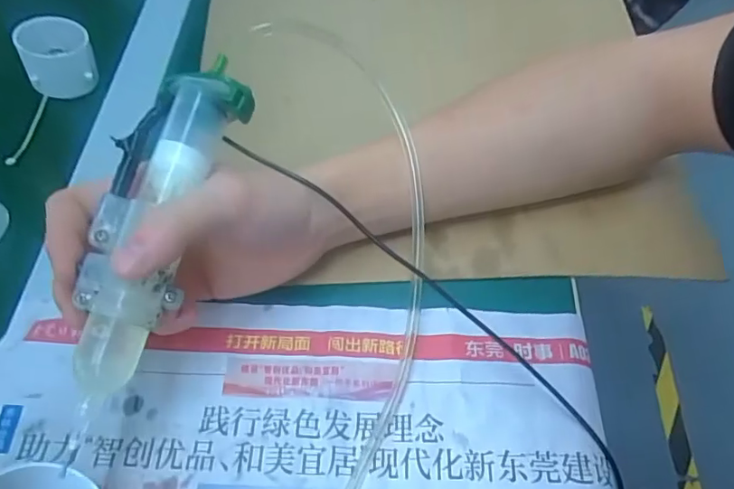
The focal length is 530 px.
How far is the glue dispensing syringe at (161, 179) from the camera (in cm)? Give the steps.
Edges: (222, 61), (81, 393)
True size ~ 16.9 cm
Apparent size = sqrt((222 - 81)**2 + (393 - 61)**2) = 361 px
Depth = focal length * true size / apparent size = 530 * 16.9 / 361 = 24.8 cm
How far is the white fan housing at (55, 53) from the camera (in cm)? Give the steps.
Edges: (19, 57), (95, 57)
True size ~ 6.0 cm
Apparent size = 95 - 19 = 76 px
Depth = focal length * true size / apparent size = 530 * 6.0 / 76 = 41.8 cm
